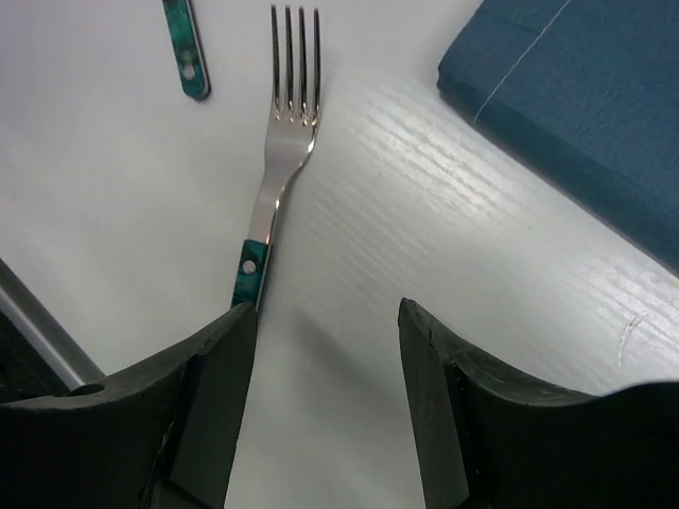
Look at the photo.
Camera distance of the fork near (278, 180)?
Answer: 193 mm
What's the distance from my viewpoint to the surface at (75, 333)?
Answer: 231 mm
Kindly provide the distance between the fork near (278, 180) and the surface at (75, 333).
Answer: 147 mm
